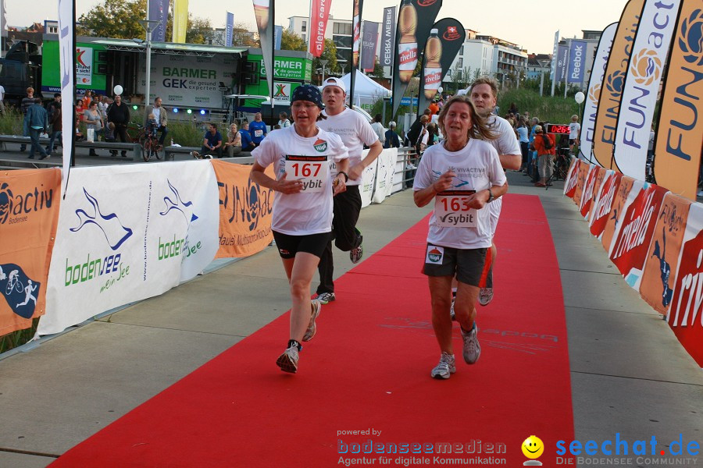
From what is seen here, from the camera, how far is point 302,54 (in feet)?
156

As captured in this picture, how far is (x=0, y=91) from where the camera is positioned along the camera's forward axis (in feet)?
94.3

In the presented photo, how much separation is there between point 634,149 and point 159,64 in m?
40.6

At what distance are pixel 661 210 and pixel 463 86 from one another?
52.3m

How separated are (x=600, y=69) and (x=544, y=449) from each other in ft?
60.6

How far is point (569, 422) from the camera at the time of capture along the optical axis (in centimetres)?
475

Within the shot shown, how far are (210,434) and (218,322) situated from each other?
270 centimetres

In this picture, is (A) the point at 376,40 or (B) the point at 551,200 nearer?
(B) the point at 551,200

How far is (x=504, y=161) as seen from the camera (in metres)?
6.79

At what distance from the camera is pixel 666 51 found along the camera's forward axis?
12.0 m

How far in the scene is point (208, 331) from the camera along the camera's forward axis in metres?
6.66

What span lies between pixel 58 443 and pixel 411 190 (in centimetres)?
1958

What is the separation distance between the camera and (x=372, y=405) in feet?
16.1

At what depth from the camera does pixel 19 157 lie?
24094 millimetres

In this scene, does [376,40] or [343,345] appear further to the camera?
[376,40]

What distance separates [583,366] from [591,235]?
9.32 m

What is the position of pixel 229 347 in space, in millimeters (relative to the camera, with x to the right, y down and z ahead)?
(-957, 890, 6211)

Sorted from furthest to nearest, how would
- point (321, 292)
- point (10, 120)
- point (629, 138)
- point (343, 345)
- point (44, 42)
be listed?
point (44, 42)
point (10, 120)
point (629, 138)
point (321, 292)
point (343, 345)

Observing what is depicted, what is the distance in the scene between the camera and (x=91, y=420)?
4531mm

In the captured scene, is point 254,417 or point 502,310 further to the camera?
point 502,310

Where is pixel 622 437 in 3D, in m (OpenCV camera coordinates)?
(1.56, 1.18, 4.56)

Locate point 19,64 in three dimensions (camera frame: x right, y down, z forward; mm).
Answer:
(-16202, -8282, 38656)

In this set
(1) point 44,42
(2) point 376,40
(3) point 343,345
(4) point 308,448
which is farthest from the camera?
(2) point 376,40
